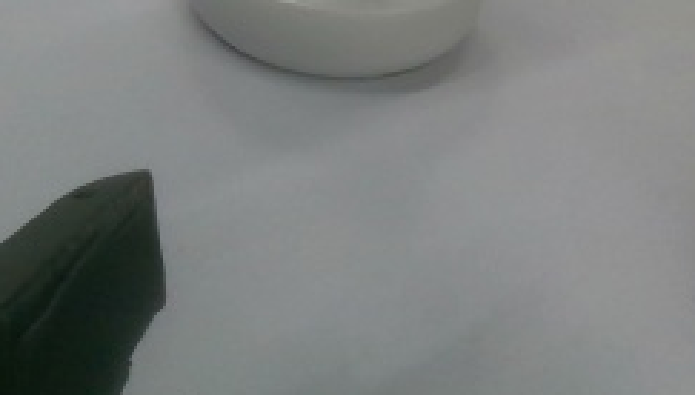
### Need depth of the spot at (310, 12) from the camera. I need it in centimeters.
Somewhere near 19.7 centimeters.

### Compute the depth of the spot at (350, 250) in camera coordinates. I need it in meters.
Somewhere near 0.166 meters.

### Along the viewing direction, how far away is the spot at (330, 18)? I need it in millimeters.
About 199 millimeters.

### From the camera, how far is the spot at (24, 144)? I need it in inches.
Around 7.1 inches.

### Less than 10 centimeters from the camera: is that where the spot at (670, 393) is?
no

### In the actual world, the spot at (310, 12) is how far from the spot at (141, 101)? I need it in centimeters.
The distance is about 6.1 centimeters.

